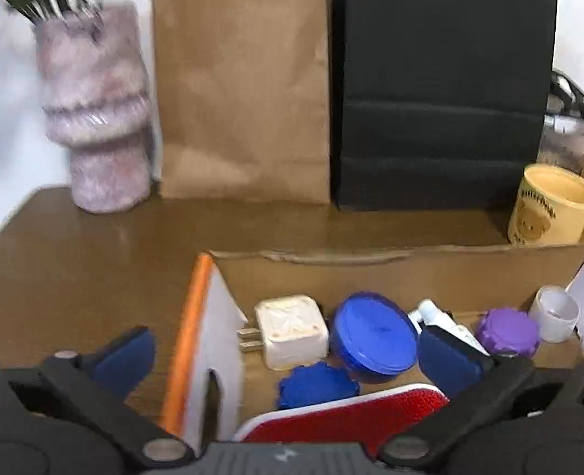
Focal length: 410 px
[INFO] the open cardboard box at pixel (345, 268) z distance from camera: 11.4 in
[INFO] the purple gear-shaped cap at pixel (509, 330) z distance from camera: 11.0 in
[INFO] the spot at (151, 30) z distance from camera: 17.2 in
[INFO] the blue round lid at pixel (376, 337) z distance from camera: 10.6 in
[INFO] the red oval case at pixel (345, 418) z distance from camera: 8.1 in
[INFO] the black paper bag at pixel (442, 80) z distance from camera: 15.6 in
